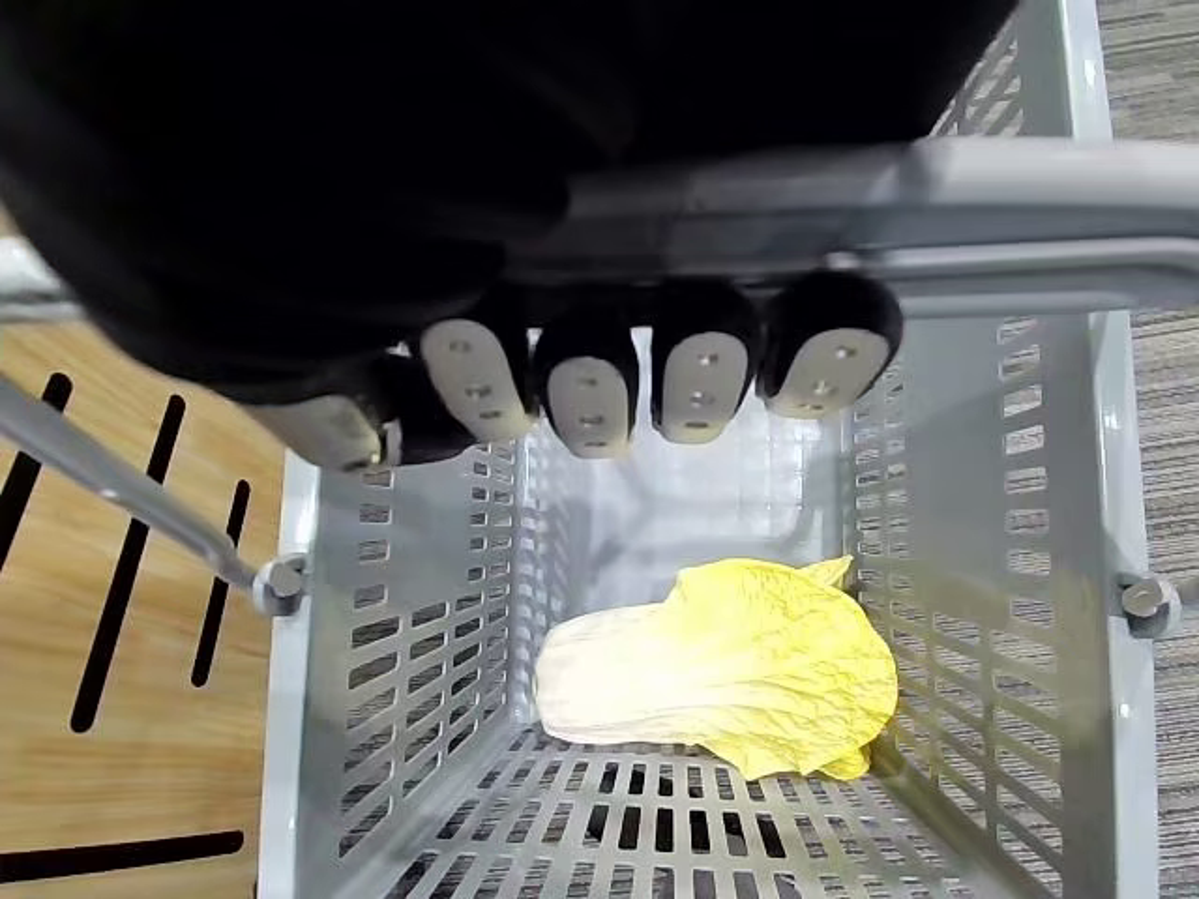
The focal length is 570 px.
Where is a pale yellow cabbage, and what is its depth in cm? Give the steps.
Position in the image: (731, 665)
Edge pixels: (536, 668), (896, 668)
Size in the image = 896 - 536 = 360 px
Physical size ≈ 18.5 cm
Depth = focal length * physical size / size in the image = 570 * 18.5 / 360 = 29.3 cm
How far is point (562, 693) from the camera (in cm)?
31.6
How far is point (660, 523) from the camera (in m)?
0.366
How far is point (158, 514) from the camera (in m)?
0.141
